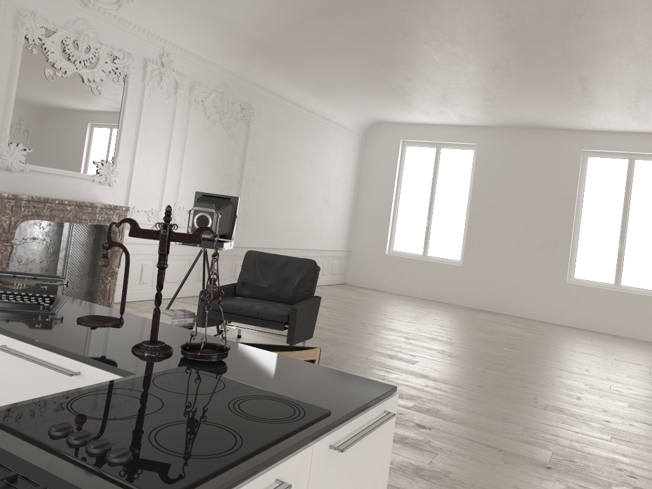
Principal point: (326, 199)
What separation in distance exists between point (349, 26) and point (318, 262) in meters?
5.95

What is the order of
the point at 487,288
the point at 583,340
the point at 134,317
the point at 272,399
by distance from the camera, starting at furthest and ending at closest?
1. the point at 487,288
2. the point at 583,340
3. the point at 134,317
4. the point at 272,399

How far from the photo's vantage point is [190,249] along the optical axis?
27.0 feet

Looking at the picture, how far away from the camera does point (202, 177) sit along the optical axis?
8351 millimetres

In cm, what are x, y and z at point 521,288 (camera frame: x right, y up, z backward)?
(393, -178, -1133)

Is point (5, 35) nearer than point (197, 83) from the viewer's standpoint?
Yes

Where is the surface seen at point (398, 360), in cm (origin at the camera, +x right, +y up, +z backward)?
(79, -174, -606)

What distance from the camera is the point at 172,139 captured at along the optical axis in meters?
7.69

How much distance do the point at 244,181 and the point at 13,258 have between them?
3955 mm

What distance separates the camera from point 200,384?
1561 millimetres

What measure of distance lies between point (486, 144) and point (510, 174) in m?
0.82

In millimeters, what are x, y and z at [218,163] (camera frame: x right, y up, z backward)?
(-1647, 555, -8639)

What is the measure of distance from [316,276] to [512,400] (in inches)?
88.0

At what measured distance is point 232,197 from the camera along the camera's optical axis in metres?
6.37

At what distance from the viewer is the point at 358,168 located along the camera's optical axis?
13114mm

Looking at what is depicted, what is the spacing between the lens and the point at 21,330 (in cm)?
190

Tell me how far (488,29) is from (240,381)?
19.1ft

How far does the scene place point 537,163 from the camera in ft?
37.5

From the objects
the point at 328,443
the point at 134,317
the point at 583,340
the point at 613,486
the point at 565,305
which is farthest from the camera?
the point at 565,305

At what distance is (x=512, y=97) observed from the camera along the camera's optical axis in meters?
9.31

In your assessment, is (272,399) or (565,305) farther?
(565,305)

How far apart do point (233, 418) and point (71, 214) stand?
5.19 metres
